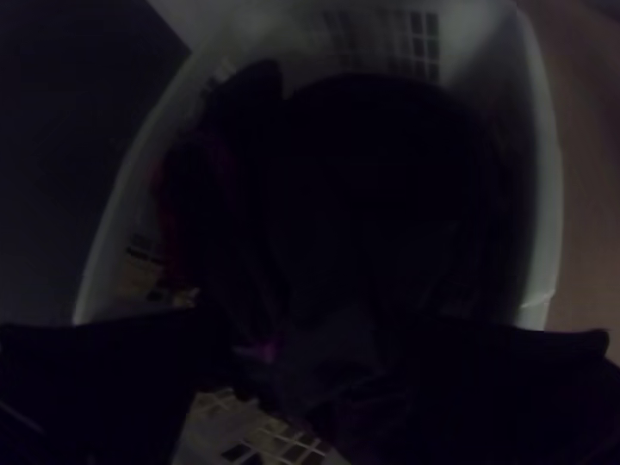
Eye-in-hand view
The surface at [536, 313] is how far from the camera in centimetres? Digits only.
13.5

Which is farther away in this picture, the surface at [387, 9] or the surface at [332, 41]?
surface at [332, 41]

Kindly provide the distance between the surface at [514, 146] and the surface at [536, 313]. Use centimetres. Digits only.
12.9

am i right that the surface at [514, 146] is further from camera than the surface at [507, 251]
Yes

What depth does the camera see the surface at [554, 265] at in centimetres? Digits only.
13.8

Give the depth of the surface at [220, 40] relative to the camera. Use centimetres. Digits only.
34.7

